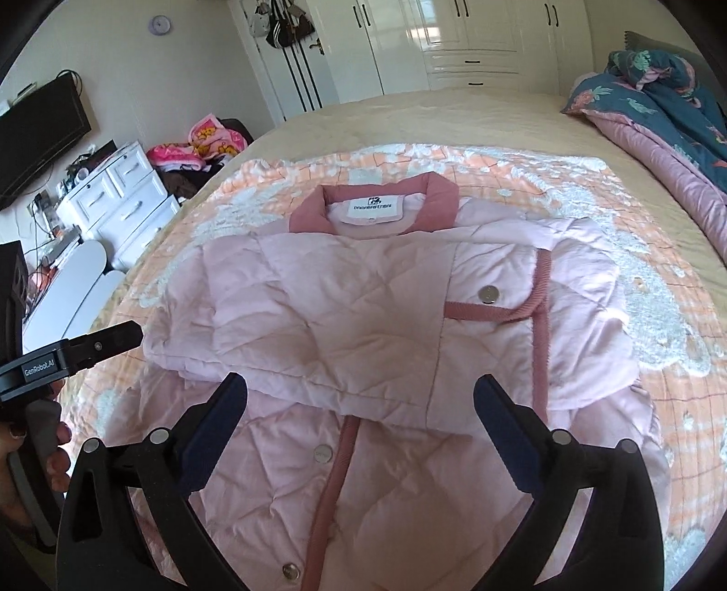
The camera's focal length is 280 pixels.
### Which is closer to where the photo was taken from, the surface at (479, 402) or the pink quilted jacket near (362, 328)? Tell me briefly.
Pretty sure it's the surface at (479, 402).

### Is the gap between the camera and the surface at (369, 414) smaller than 100 millimetres?
No.

### How far apart, point to point, are the pink quilted jacket near (362, 328) and the surface at (271, 335)? Tell me briefly.
68 millimetres or so.

### Can you tell how far the surface at (271, 335) is from the camera? Tell me briefly.
It's about 199 millimetres away.

